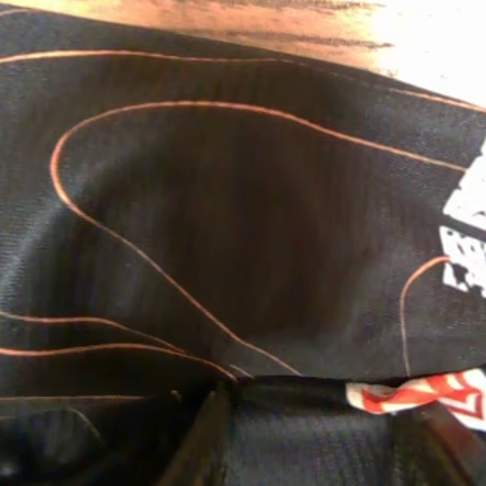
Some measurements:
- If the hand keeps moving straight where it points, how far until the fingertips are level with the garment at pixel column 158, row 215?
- 0.5 inches
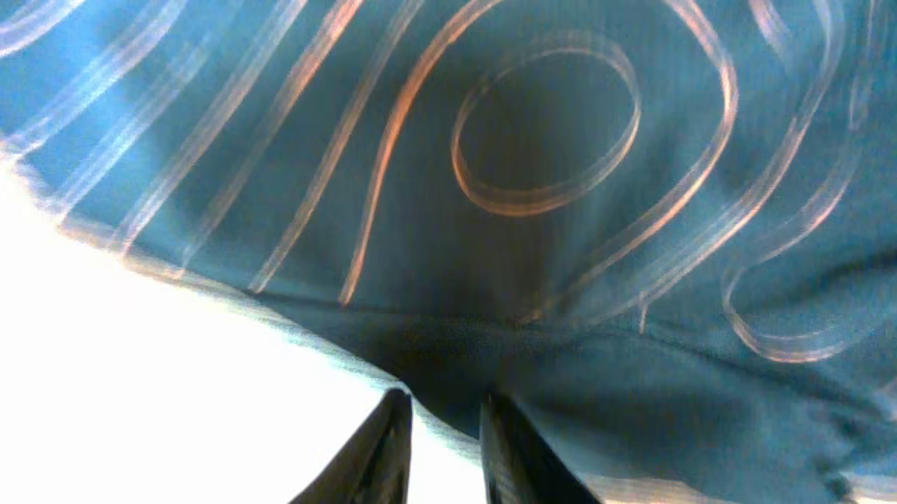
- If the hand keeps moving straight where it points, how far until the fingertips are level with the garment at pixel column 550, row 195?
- 0.6 inches
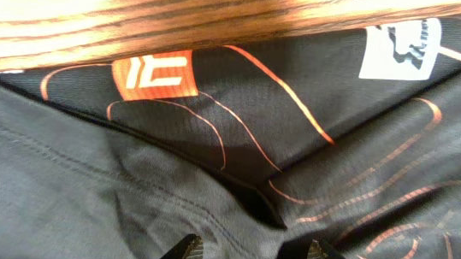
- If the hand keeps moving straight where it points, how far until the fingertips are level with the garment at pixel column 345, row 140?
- 0.9 inches
